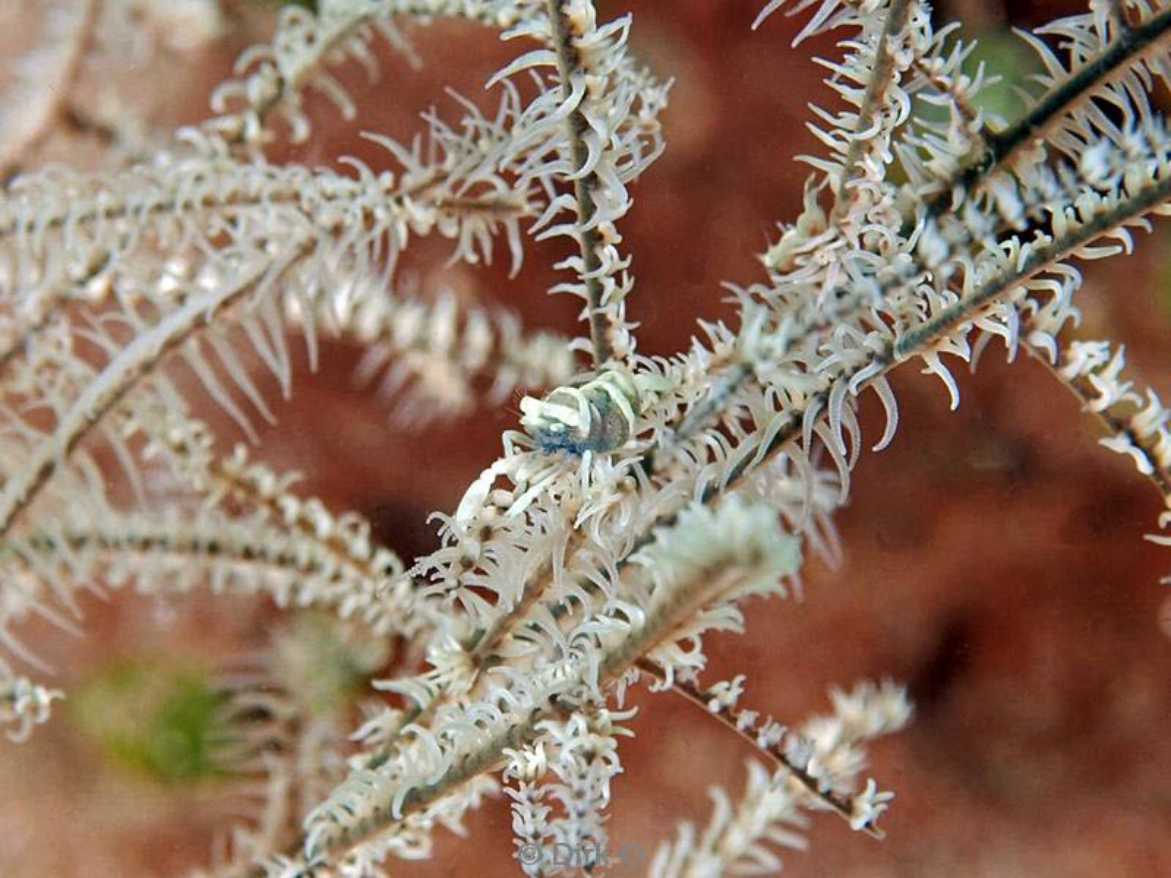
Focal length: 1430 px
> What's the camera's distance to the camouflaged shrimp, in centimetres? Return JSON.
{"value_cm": 9.2}
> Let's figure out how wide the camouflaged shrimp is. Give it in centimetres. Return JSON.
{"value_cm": 0.7}
